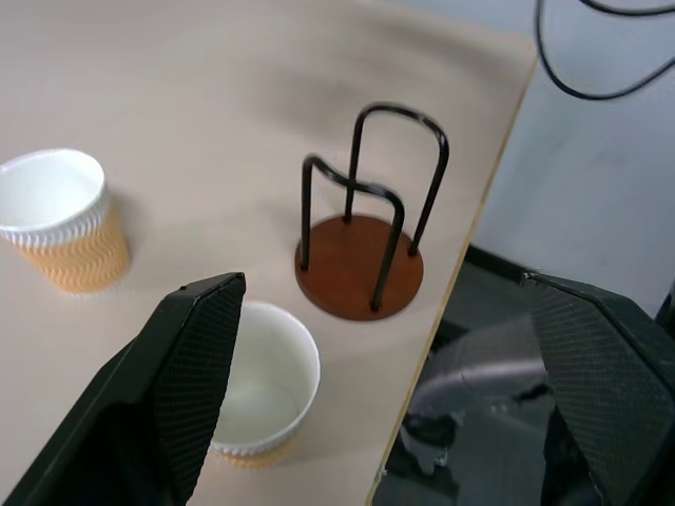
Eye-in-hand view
| depth of the paper cup at pixel <265, 386> | 0.261 meters |
| the spot at pixel <536, 390> z distance from camera | 0.442 meters |
| point-to-point distance the paper cup at pixel <265, 386>–the spot at pixel <481, 376> | 0.309 meters |
| the spot at pixel <374, 472> depth estimate | 0.256 meters |
